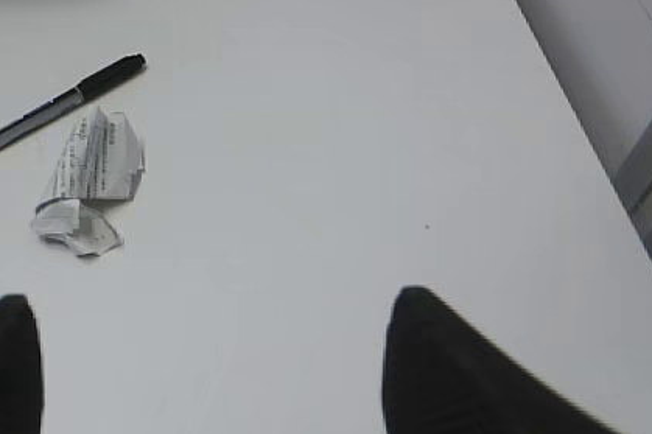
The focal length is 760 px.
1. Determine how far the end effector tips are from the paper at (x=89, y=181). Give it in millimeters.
286 mm away.
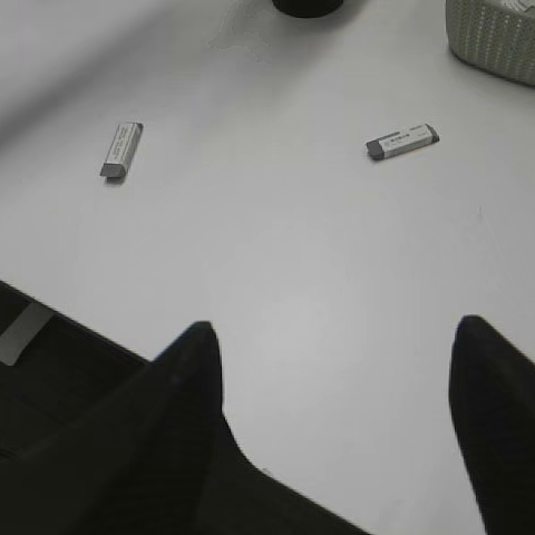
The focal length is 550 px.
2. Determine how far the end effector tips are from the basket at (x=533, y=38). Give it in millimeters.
413 mm away.
